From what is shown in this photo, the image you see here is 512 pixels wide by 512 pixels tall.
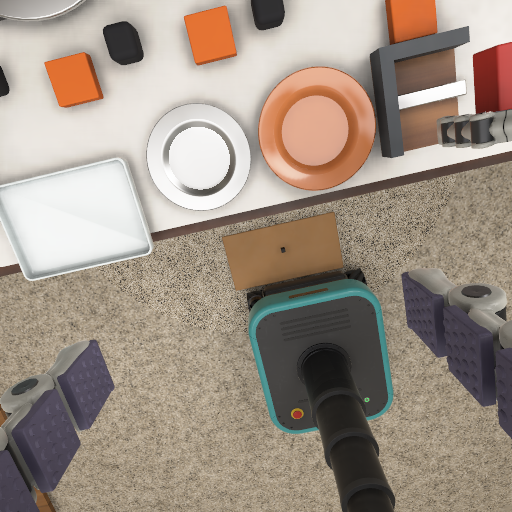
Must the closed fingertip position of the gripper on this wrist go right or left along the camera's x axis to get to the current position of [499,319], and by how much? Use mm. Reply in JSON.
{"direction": "right", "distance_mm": 66}

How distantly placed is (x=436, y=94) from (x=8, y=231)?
570 millimetres

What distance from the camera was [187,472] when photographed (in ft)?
5.966

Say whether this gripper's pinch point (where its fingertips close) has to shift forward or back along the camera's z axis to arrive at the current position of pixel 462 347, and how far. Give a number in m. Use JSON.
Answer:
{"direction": "back", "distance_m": 0.043}

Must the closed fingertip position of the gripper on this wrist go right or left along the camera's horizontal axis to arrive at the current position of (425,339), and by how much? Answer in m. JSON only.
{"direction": "right", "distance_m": 0.060}

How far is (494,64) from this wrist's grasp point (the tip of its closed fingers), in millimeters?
302

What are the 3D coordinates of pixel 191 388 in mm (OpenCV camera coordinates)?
(-283, 581, 1682)

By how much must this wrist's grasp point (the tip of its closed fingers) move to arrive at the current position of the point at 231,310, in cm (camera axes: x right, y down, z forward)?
(-9.9, 19.5, 142.7)

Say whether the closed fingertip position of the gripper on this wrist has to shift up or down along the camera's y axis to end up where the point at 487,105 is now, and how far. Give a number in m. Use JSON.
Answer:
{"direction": "up", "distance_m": 0.155}

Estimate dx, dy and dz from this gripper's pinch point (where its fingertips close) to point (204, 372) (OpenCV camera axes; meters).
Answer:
(-0.221, 0.475, 1.512)

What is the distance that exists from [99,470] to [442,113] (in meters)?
2.029

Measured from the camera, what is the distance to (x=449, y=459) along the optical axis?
1.819m

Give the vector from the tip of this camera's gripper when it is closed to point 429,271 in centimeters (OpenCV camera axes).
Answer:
(6.2, -2.4, -1.4)

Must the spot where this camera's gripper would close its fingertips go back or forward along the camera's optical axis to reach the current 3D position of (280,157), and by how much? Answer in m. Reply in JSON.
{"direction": "forward", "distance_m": 0.331}

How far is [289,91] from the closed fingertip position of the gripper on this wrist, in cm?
38.4

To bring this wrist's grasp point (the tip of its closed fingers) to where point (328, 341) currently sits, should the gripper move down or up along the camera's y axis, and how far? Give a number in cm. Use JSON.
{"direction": "down", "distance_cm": 27.3}

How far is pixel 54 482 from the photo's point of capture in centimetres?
10.8

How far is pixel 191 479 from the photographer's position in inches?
72.09

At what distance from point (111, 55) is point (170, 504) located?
205.5cm

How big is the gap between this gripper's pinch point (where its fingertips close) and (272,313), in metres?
1.186
